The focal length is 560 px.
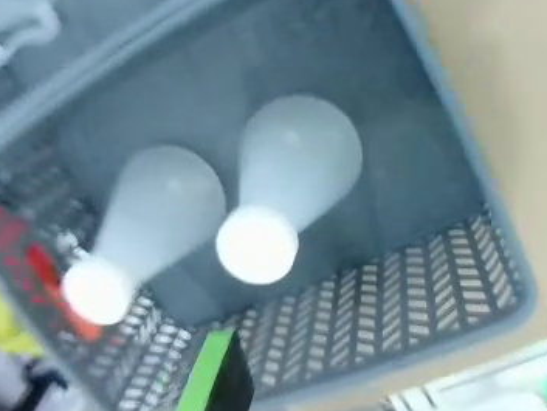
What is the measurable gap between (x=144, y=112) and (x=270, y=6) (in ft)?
0.402

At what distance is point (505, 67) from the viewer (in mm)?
342

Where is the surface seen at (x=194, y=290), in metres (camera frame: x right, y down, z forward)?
(-0.067, 0.071, 0.466)

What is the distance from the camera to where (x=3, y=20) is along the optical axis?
1.058 feet

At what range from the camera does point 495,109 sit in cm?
35.6

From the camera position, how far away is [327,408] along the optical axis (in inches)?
20.09

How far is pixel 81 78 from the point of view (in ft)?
0.882

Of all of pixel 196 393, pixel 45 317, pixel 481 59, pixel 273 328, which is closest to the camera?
pixel 196 393

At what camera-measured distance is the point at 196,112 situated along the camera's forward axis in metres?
0.397

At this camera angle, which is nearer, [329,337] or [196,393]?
[196,393]

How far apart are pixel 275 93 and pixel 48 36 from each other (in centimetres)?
16.5

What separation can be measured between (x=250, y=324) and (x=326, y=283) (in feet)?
0.222

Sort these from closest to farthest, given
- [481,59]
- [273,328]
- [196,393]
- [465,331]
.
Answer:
[196,393]
[465,331]
[481,59]
[273,328]

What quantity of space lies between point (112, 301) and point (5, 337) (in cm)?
137.6

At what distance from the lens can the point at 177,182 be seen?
385 mm

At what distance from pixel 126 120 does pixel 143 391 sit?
0.204 meters

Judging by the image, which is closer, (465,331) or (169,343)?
(465,331)

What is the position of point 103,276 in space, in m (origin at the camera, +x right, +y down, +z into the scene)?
(-0.095, 0.040, 0.302)

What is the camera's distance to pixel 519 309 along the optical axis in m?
0.276

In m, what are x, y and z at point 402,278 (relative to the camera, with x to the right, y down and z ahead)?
(0.087, 0.050, 0.374)

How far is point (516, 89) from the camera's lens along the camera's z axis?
1.137 ft

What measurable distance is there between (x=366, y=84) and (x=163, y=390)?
0.879 feet

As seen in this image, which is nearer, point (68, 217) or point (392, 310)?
point (392, 310)
